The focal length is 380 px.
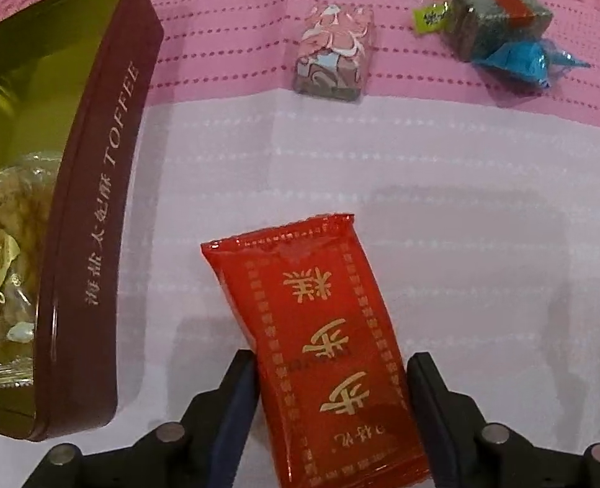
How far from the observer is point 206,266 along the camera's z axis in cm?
15.7

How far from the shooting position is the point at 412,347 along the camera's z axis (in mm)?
141

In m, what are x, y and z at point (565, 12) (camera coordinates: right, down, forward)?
(0.192, -0.177, 0.192)

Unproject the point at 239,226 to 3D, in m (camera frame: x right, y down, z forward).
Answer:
(-0.026, -0.007, 0.161)

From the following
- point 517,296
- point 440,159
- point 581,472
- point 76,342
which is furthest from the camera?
point 440,159

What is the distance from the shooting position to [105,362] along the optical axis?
0.457 feet

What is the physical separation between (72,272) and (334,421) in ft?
0.345

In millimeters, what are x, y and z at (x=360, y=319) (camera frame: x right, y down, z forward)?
(20, 25, 122)

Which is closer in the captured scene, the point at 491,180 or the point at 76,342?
the point at 76,342

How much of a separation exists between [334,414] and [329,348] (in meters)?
0.021

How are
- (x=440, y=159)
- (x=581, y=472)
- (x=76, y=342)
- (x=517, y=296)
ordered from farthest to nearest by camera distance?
(x=440, y=159)
(x=517, y=296)
(x=76, y=342)
(x=581, y=472)

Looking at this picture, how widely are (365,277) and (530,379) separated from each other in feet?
0.286

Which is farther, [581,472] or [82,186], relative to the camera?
[82,186]

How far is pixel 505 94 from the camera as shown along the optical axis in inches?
6.77

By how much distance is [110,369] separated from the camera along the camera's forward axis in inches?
5.61

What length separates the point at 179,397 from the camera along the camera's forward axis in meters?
0.143

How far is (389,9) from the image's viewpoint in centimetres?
19.5

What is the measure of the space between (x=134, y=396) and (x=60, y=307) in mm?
54

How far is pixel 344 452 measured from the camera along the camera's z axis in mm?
101

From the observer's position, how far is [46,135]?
187mm

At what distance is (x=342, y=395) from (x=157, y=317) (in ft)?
0.286

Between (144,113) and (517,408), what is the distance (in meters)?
0.230

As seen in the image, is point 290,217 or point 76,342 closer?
point 76,342
